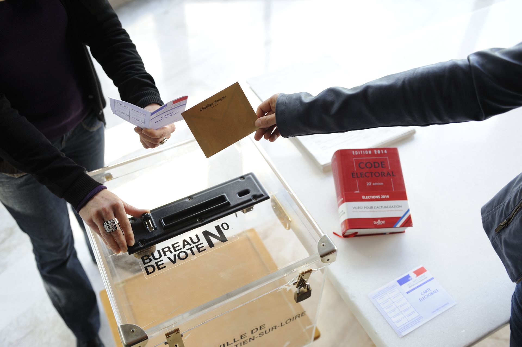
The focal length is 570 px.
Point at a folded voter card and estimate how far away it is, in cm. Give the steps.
Position in the image: (411, 300)
Opposite edges: (377, 308), (446, 292)
Size in pixels = √((446 − 377)² + (308 − 292)²) = 71 px
Real size ≈ 12.1 cm
Depth = focal length × real size ÷ size in pixels = 570 × 12.1 ÷ 71 = 97.1 cm
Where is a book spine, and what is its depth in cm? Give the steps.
Position in the image: (339, 189)
Opposite edges: (336, 151), (344, 233)
Size in pixels = √((344 − 336)² + (233 − 151)²) = 82 px
Real size ≈ 15.4 cm
Depth = focal length × real size ÷ size in pixels = 570 × 15.4 ÷ 82 = 107.0 cm
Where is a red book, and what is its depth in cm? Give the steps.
Position in the image: (370, 192)
Opposite edges: (359, 149), (381, 233)
Size in pixels = √((381 − 359)² + (233 − 149)²) = 87 px
Real size ≈ 16.0 cm
Depth = focal length × real size ÷ size in pixels = 570 × 16.0 ÷ 87 = 104.8 cm
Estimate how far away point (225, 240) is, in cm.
98.0
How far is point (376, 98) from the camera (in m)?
0.913
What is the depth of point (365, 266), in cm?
102.2
